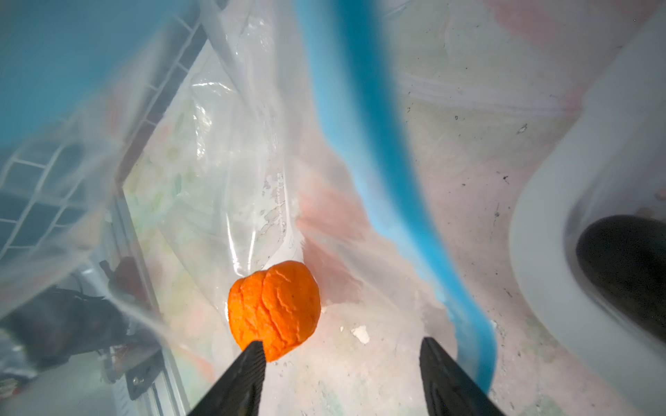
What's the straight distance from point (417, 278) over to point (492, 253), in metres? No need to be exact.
Around 0.06 metres.

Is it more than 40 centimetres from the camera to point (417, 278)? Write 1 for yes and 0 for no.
0

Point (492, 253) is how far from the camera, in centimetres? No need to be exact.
Around 17 centimetres.

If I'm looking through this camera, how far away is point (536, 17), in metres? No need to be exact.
Around 0.18 metres.

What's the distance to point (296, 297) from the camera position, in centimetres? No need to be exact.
Around 17 centimetres.

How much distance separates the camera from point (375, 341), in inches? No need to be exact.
Around 8 inches.

